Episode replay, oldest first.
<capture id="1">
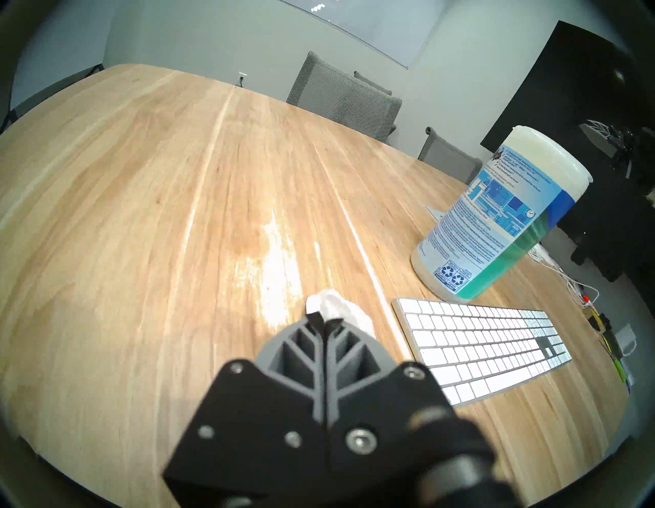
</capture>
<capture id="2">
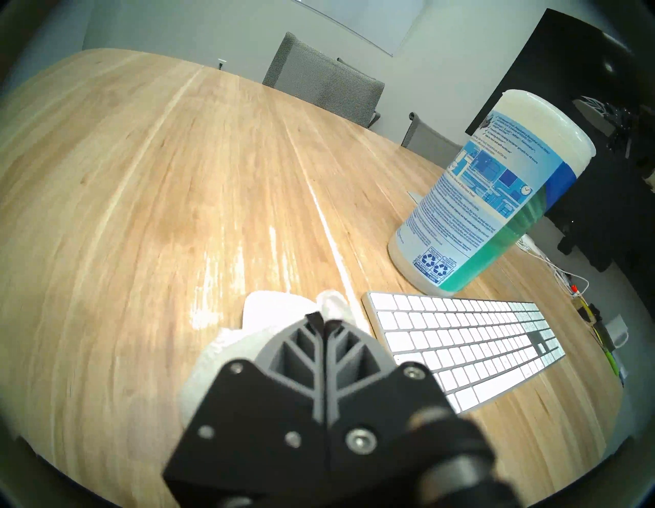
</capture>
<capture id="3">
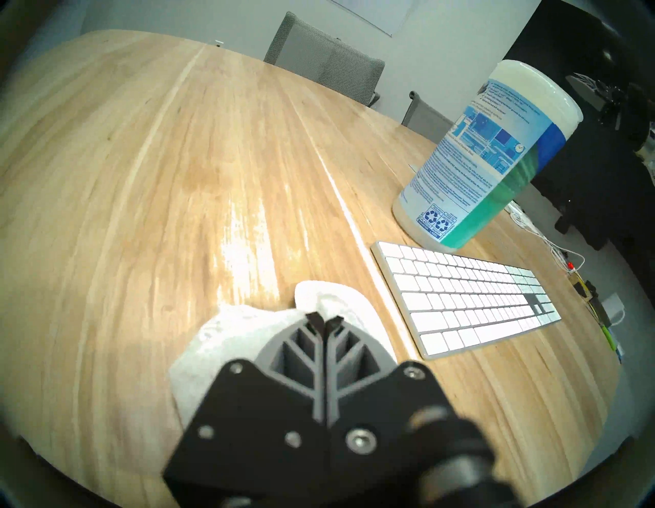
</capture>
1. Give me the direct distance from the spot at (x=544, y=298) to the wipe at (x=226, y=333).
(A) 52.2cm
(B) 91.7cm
A
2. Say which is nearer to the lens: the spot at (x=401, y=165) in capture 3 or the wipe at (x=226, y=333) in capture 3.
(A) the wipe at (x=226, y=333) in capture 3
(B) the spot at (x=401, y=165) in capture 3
A
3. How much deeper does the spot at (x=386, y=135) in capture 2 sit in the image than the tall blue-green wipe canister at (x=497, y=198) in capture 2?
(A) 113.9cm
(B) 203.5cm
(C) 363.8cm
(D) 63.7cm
B
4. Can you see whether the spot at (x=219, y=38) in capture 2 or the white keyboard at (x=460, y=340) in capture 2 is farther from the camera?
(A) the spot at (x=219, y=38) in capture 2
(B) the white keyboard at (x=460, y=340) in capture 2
A
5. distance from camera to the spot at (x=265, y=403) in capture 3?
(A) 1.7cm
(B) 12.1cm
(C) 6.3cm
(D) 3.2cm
C
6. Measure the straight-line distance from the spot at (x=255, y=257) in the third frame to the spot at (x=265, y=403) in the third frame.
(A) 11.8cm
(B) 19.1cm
A
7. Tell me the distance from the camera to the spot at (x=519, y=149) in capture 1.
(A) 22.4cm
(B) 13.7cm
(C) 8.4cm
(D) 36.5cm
A
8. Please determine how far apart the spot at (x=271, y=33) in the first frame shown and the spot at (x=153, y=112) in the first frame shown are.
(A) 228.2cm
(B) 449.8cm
A
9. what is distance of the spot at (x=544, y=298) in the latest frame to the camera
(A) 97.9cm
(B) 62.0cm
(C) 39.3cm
C
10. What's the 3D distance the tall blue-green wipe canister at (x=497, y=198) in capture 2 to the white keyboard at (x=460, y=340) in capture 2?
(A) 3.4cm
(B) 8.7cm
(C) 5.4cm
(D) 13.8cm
D
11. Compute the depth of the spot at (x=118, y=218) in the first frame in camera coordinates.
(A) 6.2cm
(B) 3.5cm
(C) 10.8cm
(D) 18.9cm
D
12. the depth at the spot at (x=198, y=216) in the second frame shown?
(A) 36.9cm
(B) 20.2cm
B
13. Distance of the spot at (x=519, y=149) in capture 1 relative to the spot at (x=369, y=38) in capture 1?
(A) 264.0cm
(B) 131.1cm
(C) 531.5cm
A
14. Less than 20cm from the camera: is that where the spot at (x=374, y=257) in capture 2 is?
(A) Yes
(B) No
B
